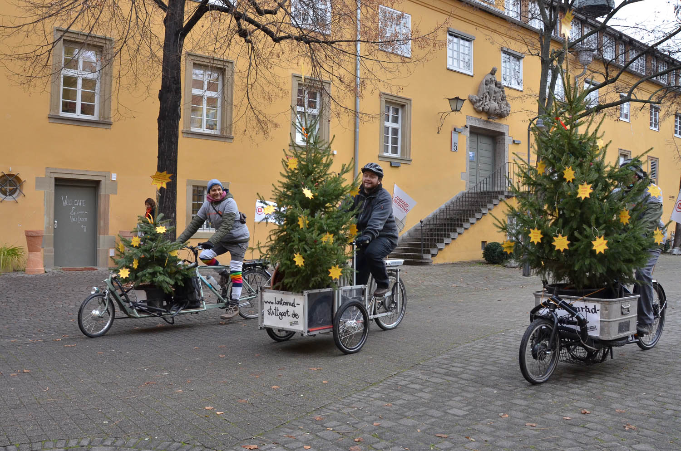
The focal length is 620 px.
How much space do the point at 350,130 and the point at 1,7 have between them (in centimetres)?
982

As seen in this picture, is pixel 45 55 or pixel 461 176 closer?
pixel 45 55

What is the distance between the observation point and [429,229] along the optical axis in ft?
66.1

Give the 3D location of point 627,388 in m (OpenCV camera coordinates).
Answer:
(2.34, 1.32, 5.06)

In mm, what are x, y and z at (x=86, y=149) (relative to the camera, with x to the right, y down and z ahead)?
(-6017, -1794, 14750)

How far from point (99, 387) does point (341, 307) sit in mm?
2379

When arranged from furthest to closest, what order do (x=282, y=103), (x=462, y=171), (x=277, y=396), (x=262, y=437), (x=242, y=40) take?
(x=462, y=171) → (x=282, y=103) → (x=242, y=40) → (x=277, y=396) → (x=262, y=437)

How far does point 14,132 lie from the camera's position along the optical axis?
13797mm

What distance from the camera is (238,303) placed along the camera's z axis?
826 centimetres

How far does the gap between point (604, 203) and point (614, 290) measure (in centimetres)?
82

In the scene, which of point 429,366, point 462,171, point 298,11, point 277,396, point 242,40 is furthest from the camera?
point 462,171

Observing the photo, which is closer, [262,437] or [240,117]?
[262,437]

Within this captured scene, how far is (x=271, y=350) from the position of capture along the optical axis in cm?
657

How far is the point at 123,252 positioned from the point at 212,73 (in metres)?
10.1

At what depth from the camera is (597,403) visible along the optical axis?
15.3 feet

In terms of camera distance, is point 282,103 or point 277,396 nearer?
point 277,396

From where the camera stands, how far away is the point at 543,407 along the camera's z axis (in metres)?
4.55

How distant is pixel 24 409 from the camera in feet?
14.6

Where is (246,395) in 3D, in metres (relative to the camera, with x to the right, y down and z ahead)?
(-0.74, 1.33, 4.87)

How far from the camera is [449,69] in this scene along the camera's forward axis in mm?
21906

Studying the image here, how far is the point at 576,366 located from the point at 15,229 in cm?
1259

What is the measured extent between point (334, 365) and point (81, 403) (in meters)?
2.29

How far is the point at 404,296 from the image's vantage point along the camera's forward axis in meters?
7.94
